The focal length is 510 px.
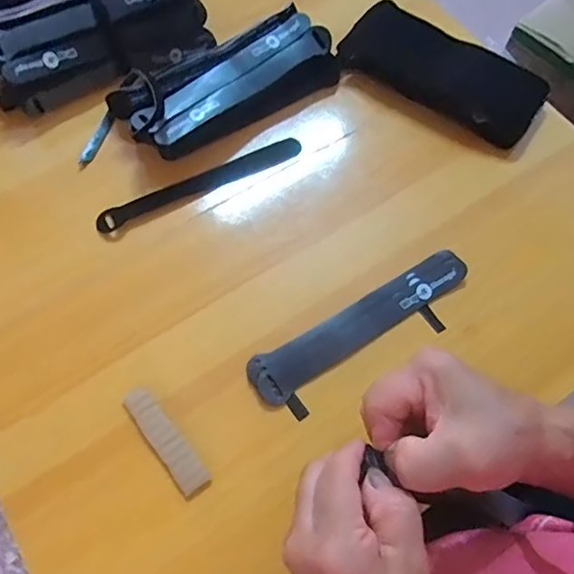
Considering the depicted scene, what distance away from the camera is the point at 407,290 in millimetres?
419

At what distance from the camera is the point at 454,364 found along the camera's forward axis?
26.9 centimetres

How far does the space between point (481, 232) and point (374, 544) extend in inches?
12.10

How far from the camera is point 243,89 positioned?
0.460 meters

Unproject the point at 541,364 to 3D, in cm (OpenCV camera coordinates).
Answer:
(20.2, 6.2, 40.3)

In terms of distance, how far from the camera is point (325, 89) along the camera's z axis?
51.4 cm

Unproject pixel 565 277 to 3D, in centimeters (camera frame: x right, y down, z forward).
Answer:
(24.1, -0.8, 44.1)

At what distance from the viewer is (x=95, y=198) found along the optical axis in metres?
0.450

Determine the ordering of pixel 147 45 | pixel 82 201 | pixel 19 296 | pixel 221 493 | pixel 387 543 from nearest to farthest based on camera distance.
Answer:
pixel 387 543 < pixel 221 493 < pixel 19 296 < pixel 82 201 < pixel 147 45

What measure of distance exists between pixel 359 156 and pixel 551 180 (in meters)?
0.181

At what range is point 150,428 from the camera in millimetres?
365

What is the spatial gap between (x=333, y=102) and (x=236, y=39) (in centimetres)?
10.9

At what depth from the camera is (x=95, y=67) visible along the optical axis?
1.607 ft

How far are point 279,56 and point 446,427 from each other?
1.229 ft

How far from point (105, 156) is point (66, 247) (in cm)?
9.7

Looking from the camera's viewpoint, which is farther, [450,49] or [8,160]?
[450,49]

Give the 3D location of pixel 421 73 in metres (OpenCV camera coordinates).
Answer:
(0.134, -0.212, 0.514)

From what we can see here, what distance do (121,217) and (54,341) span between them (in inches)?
4.74

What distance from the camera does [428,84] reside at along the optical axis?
51.0cm

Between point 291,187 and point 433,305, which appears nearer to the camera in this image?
point 433,305

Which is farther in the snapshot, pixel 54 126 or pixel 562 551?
pixel 54 126

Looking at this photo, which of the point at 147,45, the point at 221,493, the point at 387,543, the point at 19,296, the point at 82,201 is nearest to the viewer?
the point at 387,543

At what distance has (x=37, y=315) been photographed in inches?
15.69
